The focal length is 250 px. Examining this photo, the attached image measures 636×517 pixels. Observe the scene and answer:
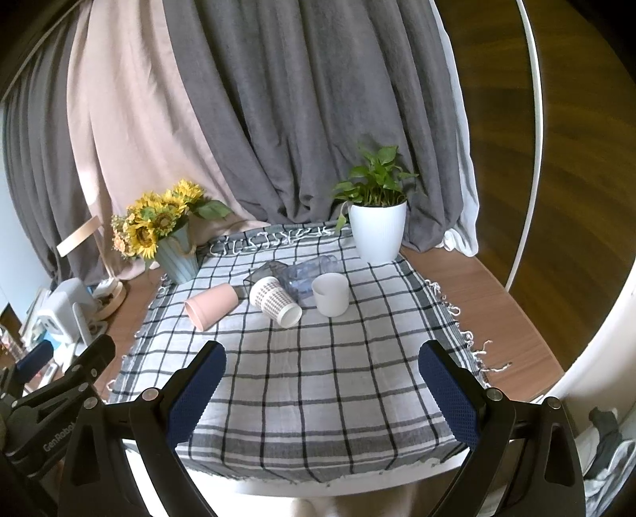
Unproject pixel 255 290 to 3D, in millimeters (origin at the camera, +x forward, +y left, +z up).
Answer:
(462, 126, -34)

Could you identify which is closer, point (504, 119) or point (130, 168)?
point (504, 119)

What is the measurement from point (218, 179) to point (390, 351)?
2.133 feet

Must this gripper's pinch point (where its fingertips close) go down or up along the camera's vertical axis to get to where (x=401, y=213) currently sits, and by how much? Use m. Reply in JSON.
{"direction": "up", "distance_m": 0.168}

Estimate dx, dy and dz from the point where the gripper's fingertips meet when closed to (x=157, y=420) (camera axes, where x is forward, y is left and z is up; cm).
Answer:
(-7.6, 5.2, -0.9)

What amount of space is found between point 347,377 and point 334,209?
1.613 ft

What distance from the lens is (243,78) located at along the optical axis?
428 millimetres

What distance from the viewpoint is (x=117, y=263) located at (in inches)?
27.11

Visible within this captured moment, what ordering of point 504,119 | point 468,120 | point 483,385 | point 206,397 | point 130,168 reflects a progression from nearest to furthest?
point 206,397, point 483,385, point 504,119, point 468,120, point 130,168

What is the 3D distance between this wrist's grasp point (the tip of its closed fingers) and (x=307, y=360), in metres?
0.281

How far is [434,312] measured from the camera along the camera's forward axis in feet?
1.413

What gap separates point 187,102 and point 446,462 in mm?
980

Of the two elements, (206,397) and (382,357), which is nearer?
(206,397)

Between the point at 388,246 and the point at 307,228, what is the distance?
0.871 feet

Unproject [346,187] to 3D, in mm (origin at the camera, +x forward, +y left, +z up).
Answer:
(485, -51, 176)

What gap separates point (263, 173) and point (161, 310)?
0.452 meters

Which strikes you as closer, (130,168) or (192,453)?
(192,453)

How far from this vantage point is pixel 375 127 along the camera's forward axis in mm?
499

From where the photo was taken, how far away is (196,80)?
16.73 inches

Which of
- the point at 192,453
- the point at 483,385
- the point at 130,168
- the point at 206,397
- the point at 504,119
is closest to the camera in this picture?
the point at 206,397

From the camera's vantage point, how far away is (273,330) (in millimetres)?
452

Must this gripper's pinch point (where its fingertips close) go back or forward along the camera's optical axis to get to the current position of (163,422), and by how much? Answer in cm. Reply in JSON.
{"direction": "back", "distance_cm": 7.4}

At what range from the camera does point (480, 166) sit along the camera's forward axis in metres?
0.452

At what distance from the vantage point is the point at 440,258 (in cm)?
57.7

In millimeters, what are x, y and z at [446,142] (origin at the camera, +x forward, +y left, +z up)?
(438, -281, 293)

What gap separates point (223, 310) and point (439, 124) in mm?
619

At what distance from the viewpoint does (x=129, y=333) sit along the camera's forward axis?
481 mm
